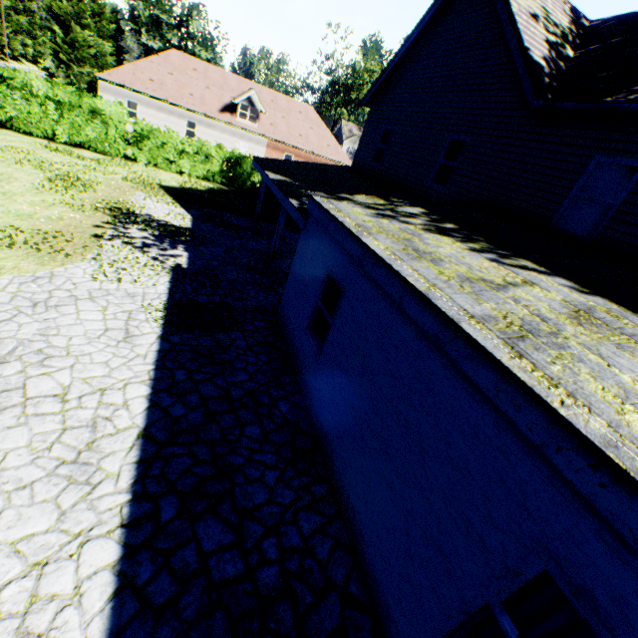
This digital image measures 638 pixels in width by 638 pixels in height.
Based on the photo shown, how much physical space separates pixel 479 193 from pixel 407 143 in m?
5.03

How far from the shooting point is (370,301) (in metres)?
4.72

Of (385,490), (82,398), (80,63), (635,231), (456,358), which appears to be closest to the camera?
(456,358)

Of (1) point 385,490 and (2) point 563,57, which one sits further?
(2) point 563,57

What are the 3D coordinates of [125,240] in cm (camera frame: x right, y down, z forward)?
(-618, -249, 1016)

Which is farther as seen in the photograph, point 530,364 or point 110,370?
point 110,370

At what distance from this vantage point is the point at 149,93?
94.7ft

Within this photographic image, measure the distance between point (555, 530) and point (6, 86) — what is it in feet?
83.3

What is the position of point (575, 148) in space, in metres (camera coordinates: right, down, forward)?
(5.68, -3.78, 7.05)

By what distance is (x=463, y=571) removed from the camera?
2.84m

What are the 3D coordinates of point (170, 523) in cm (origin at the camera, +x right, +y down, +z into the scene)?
(-183, 253, 394)

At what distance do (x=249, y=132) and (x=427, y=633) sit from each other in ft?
123

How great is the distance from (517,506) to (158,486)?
13.7ft

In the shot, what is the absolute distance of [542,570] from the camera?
2.29m

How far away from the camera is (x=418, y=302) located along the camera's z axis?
3.69m

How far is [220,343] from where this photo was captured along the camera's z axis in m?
7.27

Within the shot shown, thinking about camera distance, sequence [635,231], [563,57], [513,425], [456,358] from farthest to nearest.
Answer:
[563,57]
[635,231]
[456,358]
[513,425]

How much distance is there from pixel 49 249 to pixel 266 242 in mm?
7919

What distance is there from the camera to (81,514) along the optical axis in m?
3.73

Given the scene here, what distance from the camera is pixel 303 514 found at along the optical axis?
4.54 meters

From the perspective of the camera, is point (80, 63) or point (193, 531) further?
point (80, 63)

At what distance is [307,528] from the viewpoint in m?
4.40

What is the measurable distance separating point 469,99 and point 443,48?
3132 millimetres
